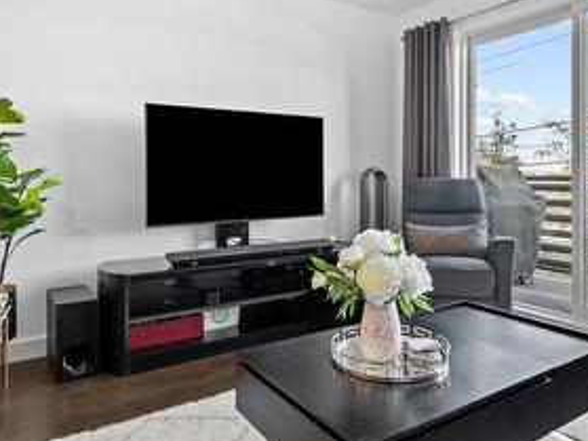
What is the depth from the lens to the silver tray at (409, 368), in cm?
156.0
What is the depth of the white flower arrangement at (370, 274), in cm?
157.2
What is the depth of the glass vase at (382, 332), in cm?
159.0
